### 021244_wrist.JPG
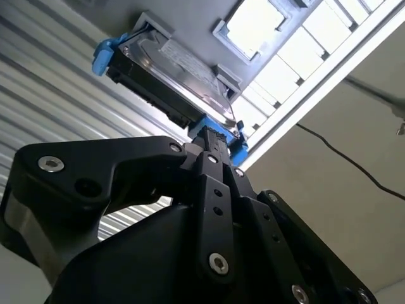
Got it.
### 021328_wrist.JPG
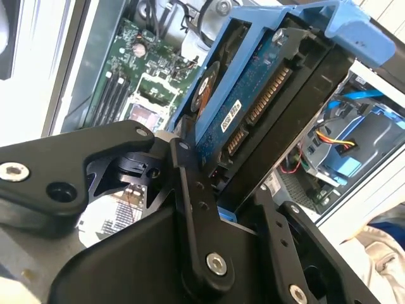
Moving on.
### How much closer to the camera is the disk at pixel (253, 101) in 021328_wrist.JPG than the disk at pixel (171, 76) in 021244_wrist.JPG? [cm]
7.1 cm

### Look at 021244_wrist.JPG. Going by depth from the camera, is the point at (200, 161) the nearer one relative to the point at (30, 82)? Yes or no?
yes

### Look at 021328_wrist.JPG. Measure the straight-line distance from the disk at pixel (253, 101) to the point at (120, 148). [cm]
approximately 5.4 cm

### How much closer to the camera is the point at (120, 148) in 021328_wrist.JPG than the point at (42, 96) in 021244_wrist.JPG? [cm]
22.5 cm

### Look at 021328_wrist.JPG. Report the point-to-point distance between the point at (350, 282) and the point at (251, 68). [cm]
approximately 9.0 cm

